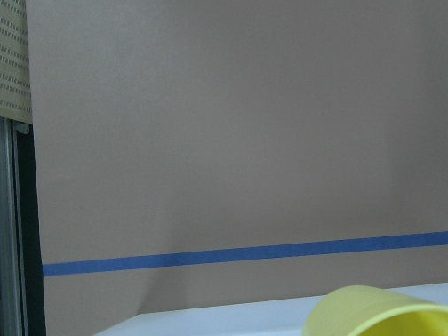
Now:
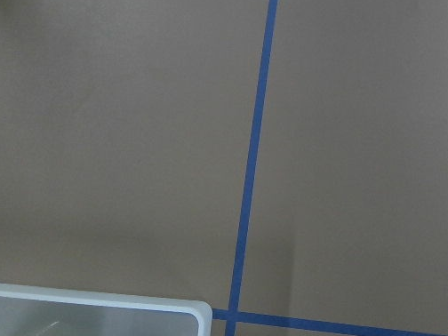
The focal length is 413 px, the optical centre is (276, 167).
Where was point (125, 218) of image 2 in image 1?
[358, 134]
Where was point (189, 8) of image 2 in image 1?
out of view
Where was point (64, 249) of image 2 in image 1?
[289, 191]
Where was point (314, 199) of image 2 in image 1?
out of view
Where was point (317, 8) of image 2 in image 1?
out of view
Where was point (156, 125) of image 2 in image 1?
[362, 2]
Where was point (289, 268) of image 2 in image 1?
out of view
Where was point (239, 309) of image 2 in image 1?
out of view
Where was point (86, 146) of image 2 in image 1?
[277, 51]
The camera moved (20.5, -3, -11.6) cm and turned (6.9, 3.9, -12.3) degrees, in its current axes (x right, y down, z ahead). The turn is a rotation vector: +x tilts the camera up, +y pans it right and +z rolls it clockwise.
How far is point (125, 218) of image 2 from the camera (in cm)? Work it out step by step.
In image 1: (358, 134)
Lens distortion: small
Without the rotation = (358, 134) rotated by (-6.9, -3.9, 12.3) degrees = (329, 199)
Disparity in x = 329 − 125 = 204 px
Pixels from centre = 329 − 276 = 53 px
Depth = (focal length × move right − pixels from centre × move ahead) ÷ disparity = (413 × 20.5 − 53 × (-11.6)) ÷ 204 = (8466.5 − (-614.8)) ÷ 204 = 9081.3 ÷ 204 = 44.5 cm
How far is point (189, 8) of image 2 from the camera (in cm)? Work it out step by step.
In image 1: out of view, so can't triangulate
Depth ≈ 49.6 cm
